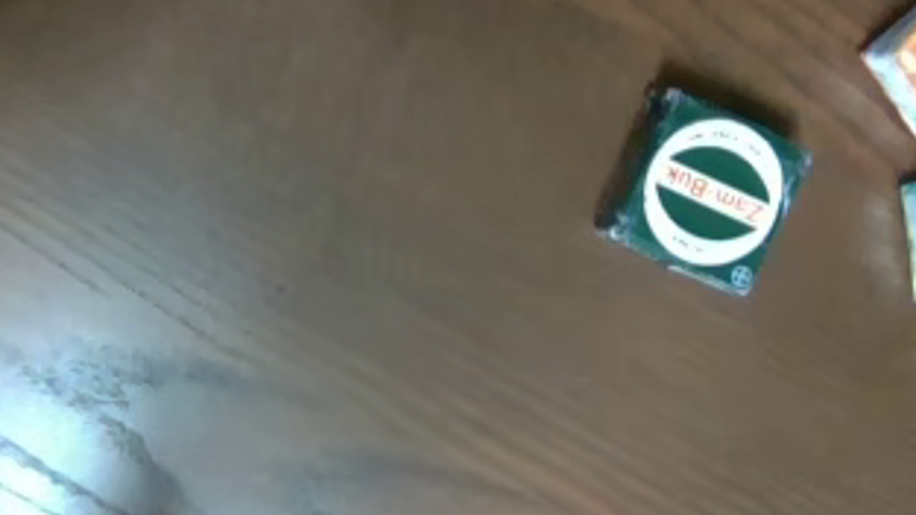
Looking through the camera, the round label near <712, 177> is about 0.362 m away.
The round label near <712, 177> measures 0.053 m across.
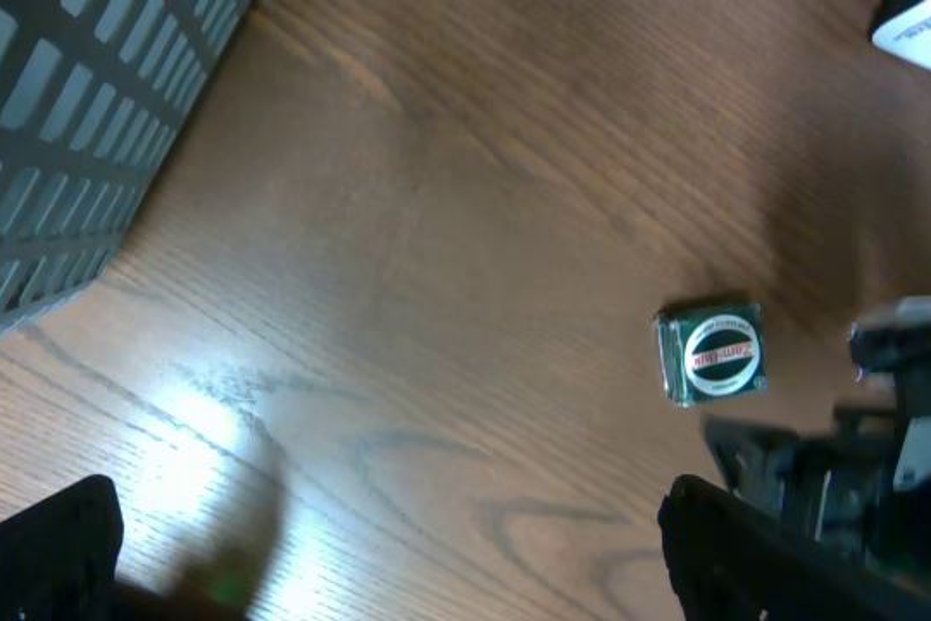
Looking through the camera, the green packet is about 0.379 m away.
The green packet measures 0.066 m across.
